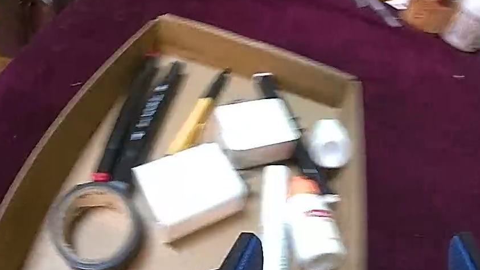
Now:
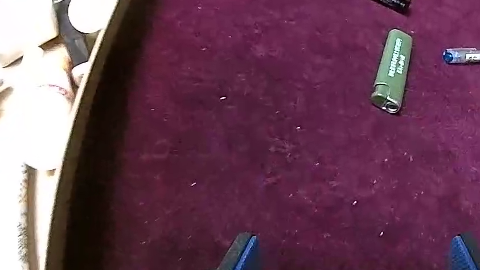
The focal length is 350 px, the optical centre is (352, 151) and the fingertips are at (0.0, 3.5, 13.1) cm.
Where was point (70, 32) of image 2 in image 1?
[310, 163]
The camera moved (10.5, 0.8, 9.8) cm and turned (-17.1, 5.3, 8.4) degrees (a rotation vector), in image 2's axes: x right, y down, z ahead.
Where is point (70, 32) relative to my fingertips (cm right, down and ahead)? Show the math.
Match in image 1: (310, 163)
Lens distortion: too large to triangulate
Depth by eye ≈ 14.4 cm
Right of the camera ≈ -16.3 cm
Down from the camera ≈ -6.8 cm
From the fingertips = (right, down, depth) - fingertips = (-16.3, -6.8, 14.4) - (0.0, 3.5, 13.1) = (-16.3, -10.3, 1.3) cm
Between the fingers? no
